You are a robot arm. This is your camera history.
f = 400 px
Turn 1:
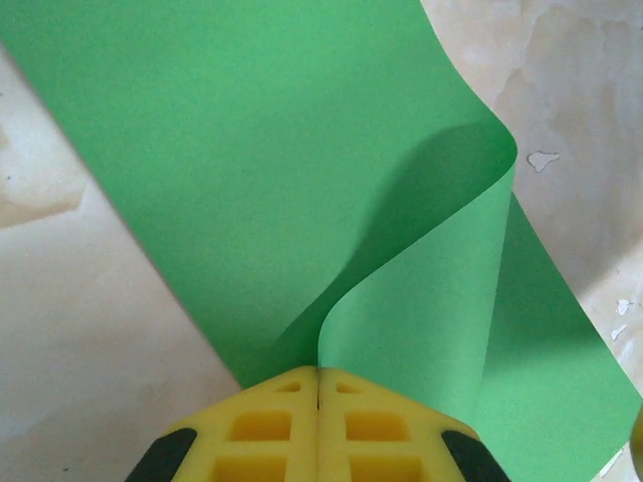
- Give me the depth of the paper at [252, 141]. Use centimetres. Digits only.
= 9.0
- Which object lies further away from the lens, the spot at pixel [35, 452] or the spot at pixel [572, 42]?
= spot at pixel [572, 42]
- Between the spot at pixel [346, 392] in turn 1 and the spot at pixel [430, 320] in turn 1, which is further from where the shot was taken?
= spot at pixel [430, 320] in turn 1
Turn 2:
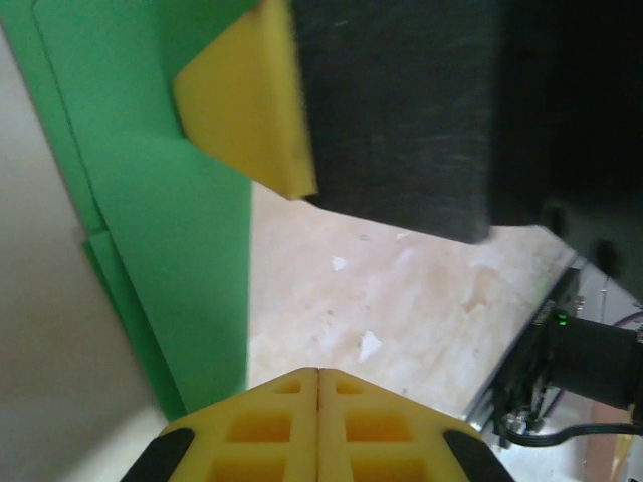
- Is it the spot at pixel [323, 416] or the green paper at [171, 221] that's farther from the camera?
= green paper at [171, 221]
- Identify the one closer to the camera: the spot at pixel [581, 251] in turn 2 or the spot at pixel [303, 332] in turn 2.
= spot at pixel [581, 251] in turn 2
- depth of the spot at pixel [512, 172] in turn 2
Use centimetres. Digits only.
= 7.4
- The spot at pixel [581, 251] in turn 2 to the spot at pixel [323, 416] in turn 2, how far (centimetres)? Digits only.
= 5.7
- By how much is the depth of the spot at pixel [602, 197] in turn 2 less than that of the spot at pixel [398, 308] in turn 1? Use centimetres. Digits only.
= 3.5
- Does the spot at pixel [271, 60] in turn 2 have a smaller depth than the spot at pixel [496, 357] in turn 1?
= yes
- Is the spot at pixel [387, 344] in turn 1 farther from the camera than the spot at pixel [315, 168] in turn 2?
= yes
